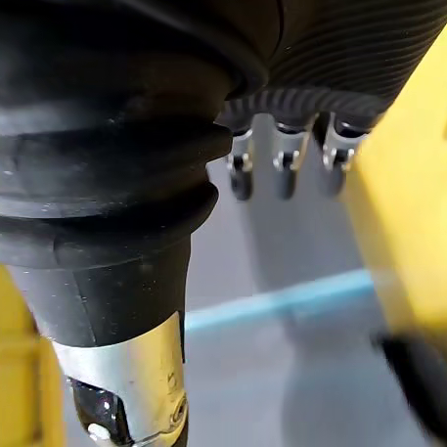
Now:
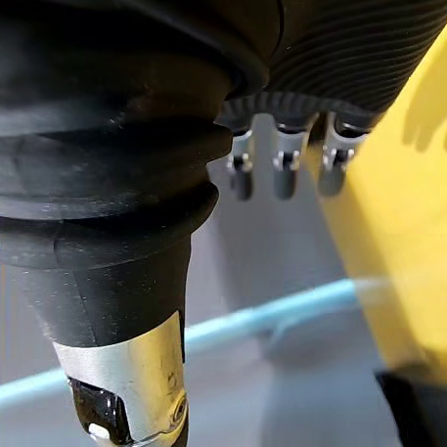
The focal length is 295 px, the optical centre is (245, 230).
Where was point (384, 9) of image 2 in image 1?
on the gripper
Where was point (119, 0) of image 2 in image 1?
on the gripper
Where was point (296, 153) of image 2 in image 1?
on the gripper
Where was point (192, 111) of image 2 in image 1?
on the gripper
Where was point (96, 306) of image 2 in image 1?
on the gripper
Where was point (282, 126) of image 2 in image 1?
on the gripper
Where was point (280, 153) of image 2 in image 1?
on the gripper
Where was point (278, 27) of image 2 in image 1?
on the gripper
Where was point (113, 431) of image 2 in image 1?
on the gripper
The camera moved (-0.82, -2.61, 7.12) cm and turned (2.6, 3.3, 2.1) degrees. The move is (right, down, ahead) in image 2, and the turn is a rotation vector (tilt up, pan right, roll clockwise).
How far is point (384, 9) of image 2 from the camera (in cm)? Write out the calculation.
In image 1: it moves with the camera, so can't triangulate
Estimated depth ≈ 7.1 cm
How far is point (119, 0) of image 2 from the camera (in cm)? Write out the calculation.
In image 1: it moves with the camera, so can't triangulate
Estimated depth ≈ 4.4 cm
